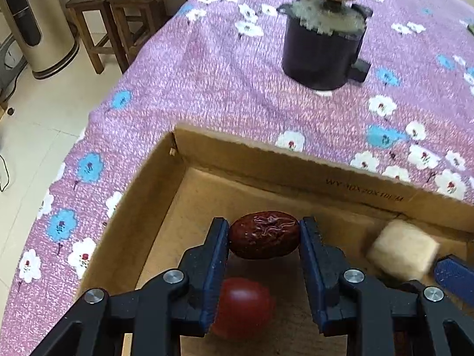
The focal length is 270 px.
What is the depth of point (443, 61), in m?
0.242
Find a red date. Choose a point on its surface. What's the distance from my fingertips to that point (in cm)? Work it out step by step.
Where the fingertips would meet: at (262, 226), depth ≈ 13.1 cm
Red date: at (259, 235), depth ≈ 11.1 cm
Ahead = object depth - fingertip depth = 11.1 - 13.1 = -2.0 cm
Right of the fingertips ≈ -0.1 cm
Down from the fingertips ≈ -0.1 cm
Straight-line distance = √(ahead² + right² + down²) = √((-2.0)² + (-0.1)² + (-0.1)²) = 2.0 cm
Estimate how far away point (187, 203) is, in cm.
14.6
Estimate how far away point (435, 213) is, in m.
0.123
